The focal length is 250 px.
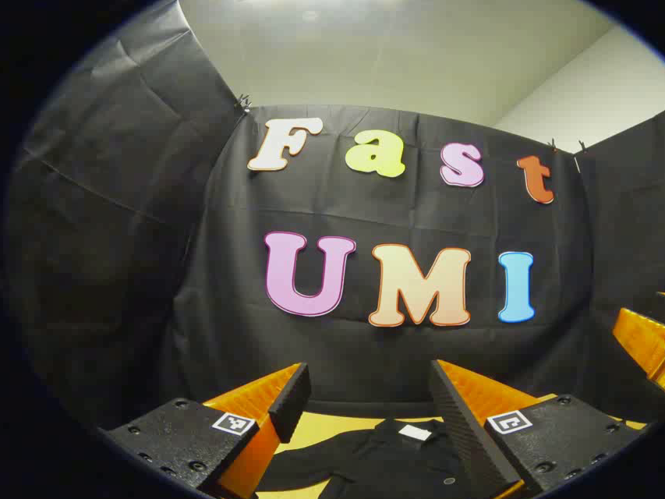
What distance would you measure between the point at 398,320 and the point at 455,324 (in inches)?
7.56

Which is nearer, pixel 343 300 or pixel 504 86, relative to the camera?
pixel 343 300

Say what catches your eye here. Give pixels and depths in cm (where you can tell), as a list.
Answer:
- black buttoned garment (387,468)
- yellow table (332,422): 50.1 cm

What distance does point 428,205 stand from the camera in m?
0.803

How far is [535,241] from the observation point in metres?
0.703

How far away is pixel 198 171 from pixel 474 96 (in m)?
2.571

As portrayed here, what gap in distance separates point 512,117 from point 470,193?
2.234 m

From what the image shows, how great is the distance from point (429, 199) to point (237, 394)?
85.9cm

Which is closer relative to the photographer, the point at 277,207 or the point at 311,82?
the point at 277,207

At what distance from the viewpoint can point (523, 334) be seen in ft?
2.095

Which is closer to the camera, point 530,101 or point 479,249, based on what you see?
point 479,249

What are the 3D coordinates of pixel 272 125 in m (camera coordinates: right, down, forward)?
(-0.274, -0.582, 0.906)

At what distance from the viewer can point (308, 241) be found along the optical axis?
2.595 feet

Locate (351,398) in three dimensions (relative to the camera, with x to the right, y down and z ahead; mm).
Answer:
(40, 563, 688)

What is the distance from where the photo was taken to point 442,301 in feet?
2.336

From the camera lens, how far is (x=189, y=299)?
772mm

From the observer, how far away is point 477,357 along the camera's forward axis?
25.82 inches

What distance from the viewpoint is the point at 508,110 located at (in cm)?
177.9
